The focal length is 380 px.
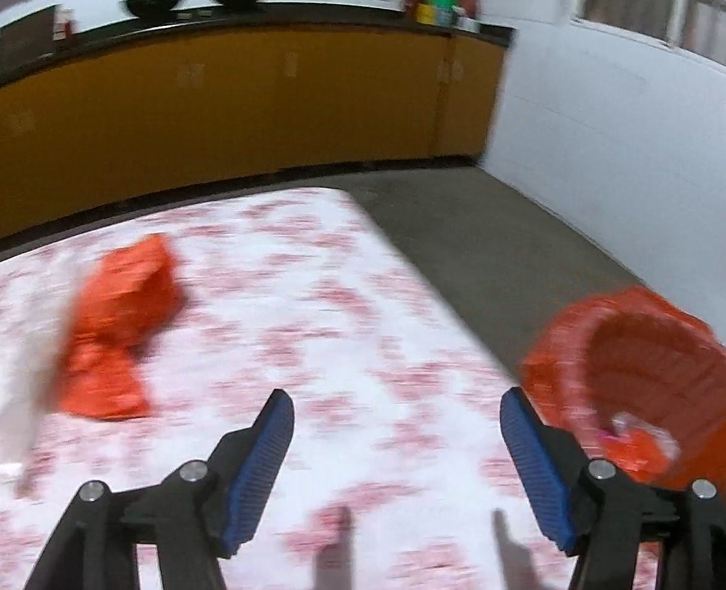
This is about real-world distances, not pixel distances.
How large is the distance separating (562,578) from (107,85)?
1.701 m

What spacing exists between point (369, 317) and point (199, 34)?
1.434 meters

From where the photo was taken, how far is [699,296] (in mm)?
1013

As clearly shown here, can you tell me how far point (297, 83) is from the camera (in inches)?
54.32

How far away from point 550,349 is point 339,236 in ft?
0.708

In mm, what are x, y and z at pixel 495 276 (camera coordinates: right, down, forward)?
(440, -63, 1212)

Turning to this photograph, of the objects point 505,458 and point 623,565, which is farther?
point 505,458

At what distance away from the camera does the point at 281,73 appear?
132.4cm

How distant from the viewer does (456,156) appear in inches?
80.72

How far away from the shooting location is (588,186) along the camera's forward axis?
1.426 meters

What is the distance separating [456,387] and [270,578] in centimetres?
15.8

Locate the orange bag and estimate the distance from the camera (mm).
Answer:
[113, 325], 205 mm

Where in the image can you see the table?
(376, 330)

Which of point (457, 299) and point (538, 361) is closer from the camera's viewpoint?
point (538, 361)

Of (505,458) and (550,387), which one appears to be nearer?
(505,458)

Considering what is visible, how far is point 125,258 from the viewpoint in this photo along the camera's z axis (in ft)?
0.748

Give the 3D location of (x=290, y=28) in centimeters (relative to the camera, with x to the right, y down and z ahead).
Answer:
(-31.3, -105.0, 121.6)

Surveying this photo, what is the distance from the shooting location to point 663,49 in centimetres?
87.5

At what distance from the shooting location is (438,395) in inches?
8.86
